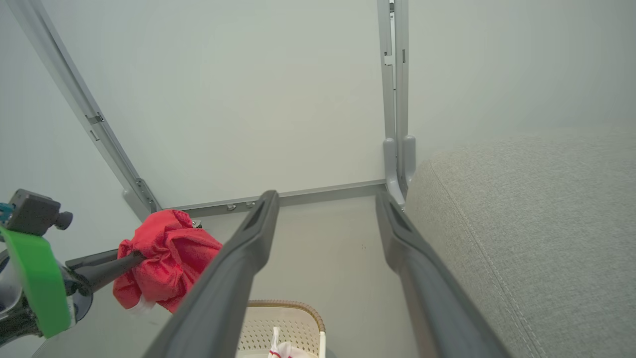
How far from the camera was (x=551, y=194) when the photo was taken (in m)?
0.29

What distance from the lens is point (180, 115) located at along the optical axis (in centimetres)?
81.0

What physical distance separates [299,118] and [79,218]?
27.92 inches

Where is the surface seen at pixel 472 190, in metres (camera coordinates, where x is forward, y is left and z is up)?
(0.346, -0.223, -0.018)

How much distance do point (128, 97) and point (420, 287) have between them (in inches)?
39.98

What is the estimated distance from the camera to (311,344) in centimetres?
45.8

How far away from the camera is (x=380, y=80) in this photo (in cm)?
73.0

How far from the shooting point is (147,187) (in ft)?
3.12

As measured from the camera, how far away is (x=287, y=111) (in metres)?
0.79

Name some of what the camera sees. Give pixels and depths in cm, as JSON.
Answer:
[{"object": "red jersey", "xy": [167, 258], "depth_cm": 29.5}, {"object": "pale wall panel", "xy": [248, 99], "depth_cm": 77.6}]

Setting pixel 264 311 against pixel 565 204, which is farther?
pixel 264 311

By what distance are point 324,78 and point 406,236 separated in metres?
0.73

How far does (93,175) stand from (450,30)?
44.45 inches

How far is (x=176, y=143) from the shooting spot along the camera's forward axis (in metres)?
0.86

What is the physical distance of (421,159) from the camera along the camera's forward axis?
0.84 m

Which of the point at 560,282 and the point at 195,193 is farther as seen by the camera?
the point at 195,193

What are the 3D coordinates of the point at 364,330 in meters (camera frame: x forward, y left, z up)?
(0.531, -0.105, -0.336)

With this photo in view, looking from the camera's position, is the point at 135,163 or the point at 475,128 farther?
the point at 135,163
